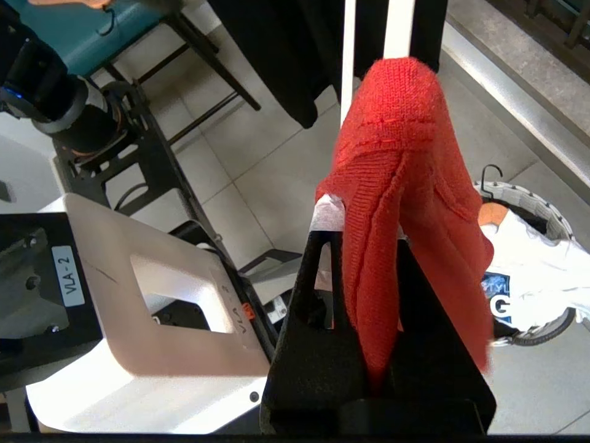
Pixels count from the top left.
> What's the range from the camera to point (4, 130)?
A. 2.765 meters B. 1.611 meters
B
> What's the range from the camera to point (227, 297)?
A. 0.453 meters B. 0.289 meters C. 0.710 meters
A
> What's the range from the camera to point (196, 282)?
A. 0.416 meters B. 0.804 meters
A
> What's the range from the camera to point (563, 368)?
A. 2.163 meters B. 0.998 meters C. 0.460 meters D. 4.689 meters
B
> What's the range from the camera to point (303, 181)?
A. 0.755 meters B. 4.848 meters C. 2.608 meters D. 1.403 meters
D
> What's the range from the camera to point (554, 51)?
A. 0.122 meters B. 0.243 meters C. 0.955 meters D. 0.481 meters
C
